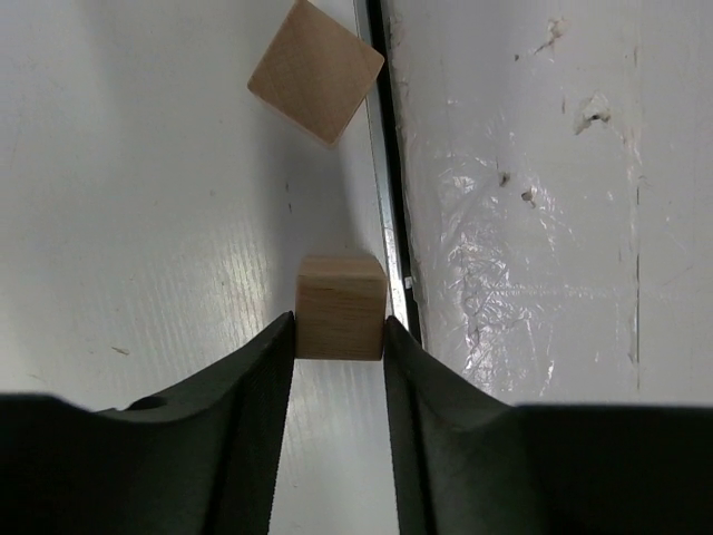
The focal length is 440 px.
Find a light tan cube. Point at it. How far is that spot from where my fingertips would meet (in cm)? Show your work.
Where the fingertips would meet: at (337, 322), depth ≈ 14.9 cm
Light tan cube: at (340, 290), depth ≈ 14.2 cm
Ahead = object depth - fingertip depth = 14.2 - 14.9 = -0.7 cm
Right of the fingertips ≈ 0.1 cm
Down from the fingertips ≈ -1.1 cm
Total distance = √(ahead² + right² + down²) = √((-0.7)² + 0.1² + (-1.1)²) = 1.3 cm
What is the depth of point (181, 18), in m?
0.15
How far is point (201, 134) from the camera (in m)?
0.16
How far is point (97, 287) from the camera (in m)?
0.17
